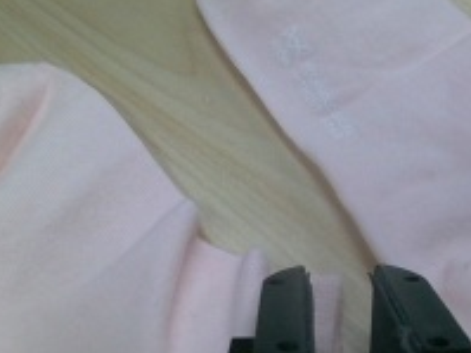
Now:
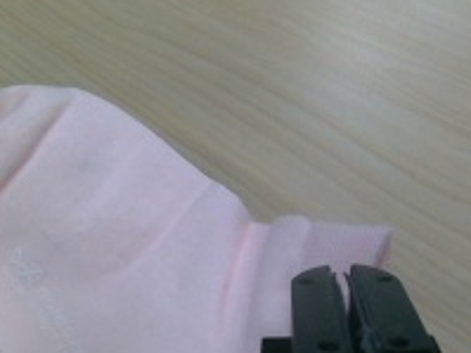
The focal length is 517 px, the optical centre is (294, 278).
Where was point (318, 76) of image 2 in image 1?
out of view
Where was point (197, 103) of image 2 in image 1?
out of view
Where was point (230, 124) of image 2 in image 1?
out of view
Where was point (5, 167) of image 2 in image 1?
out of view
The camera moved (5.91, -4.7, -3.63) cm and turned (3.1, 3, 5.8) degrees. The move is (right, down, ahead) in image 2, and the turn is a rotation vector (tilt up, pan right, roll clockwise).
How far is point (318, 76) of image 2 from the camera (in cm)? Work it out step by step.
In image 1: out of view, so can't triangulate
Depth by eye ≈ 25.8 cm
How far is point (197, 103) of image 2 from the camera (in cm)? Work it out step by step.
In image 1: out of view, so can't triangulate
Depth by eye ≈ 25.2 cm
